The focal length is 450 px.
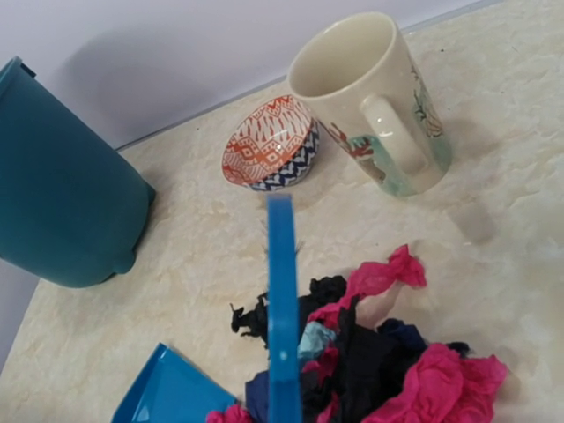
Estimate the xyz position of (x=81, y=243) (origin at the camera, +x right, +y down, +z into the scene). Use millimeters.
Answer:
(-247, 40, 538)

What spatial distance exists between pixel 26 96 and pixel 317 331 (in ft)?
1.376

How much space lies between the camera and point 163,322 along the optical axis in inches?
19.33

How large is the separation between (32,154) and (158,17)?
0.275 metres

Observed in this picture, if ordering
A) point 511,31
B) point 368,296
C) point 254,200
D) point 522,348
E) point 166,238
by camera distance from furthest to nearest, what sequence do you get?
point 166,238, point 254,200, point 511,31, point 368,296, point 522,348

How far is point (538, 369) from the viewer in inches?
9.84

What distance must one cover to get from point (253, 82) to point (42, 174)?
13.68 inches

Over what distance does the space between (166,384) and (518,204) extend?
14.42 inches

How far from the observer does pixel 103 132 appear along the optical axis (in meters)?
0.862

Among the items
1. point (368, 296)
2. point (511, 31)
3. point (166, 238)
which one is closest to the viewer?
point (368, 296)

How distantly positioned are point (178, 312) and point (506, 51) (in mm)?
441

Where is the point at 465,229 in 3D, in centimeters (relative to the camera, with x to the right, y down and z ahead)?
(14.6, 1.4, 33.5)

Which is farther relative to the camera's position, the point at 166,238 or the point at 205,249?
the point at 166,238

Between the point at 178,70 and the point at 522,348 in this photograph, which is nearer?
the point at 522,348

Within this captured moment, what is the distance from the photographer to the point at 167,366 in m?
0.447

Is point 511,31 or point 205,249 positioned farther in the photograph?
point 205,249

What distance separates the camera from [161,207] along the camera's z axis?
0.634 metres

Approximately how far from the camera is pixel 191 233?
55.4 cm

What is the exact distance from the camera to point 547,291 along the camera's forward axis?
27.2cm

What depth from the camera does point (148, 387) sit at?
0.446 meters

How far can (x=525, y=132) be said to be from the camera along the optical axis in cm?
34.6

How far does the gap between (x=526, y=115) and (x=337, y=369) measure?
26.4 centimetres

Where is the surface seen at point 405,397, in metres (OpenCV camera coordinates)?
(0.073, 0.106, 0.242)
